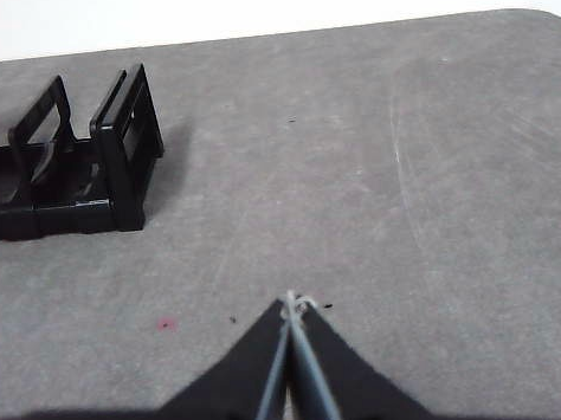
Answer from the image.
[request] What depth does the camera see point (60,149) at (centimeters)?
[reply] 43.2 centimetres.
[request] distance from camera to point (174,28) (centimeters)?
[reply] 71.2 centimetres.
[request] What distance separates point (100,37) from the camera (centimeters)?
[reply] 71.1 centimetres.
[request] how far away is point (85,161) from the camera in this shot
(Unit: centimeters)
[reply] 43.9 centimetres.
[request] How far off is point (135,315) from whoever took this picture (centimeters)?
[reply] 30.1 centimetres.
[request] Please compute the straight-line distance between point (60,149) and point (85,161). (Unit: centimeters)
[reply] 2.0 centimetres.
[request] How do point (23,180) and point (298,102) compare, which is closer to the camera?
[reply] Point (23,180).
